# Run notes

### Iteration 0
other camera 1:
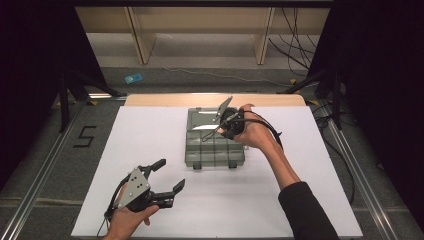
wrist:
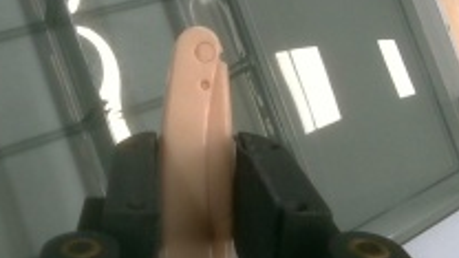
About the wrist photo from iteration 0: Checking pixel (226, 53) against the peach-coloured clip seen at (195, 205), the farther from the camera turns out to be pixel (226, 53).

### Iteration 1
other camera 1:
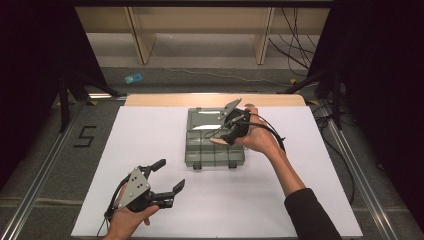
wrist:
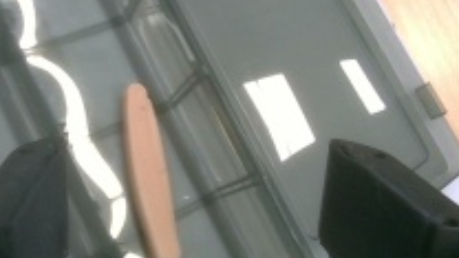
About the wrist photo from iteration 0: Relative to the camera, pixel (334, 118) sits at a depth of twenty-five centimetres.
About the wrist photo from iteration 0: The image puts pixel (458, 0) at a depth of thirty-three centimetres.
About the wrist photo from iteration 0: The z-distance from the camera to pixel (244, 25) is twenty-one centimetres.
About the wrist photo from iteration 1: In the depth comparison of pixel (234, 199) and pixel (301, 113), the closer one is pixel (234, 199).
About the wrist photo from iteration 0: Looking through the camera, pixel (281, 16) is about twenty-five centimetres away.
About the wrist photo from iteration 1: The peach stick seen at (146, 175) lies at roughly twenty centimetres from the camera.
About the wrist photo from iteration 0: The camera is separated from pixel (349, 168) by twenty-five centimetres.
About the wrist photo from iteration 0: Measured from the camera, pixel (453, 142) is twenty-eight centimetres away.
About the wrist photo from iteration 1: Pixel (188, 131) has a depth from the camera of twenty-three centimetres.
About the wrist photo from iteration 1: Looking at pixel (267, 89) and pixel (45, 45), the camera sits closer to pixel (45, 45).
